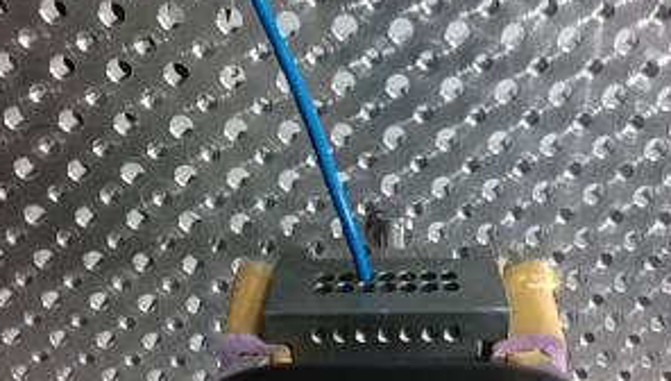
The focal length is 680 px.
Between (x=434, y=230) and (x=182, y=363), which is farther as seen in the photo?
(x=182, y=363)

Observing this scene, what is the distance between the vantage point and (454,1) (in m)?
0.233

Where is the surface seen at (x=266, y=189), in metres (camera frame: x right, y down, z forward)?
(-0.027, 0.000, 0.269)

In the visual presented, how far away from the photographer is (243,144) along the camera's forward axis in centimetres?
26.1

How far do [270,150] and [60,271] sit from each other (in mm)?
104

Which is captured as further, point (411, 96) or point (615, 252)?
point (615, 252)

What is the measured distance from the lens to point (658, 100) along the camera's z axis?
24.5 centimetres

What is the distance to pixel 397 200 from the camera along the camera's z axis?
0.268 metres

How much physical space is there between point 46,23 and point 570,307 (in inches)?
9.11

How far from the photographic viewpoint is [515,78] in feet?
0.801

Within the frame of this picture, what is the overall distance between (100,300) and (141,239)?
0.037 m

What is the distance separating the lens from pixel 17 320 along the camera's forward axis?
302 millimetres

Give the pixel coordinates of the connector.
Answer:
[384, 291]

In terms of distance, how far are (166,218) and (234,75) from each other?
0.067 metres

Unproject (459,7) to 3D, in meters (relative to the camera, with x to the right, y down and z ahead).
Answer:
(0.043, -0.063, 0.234)

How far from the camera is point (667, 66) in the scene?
0.785ft

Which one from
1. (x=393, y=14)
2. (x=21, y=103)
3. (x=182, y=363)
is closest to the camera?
(x=393, y=14)

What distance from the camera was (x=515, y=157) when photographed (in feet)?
0.846
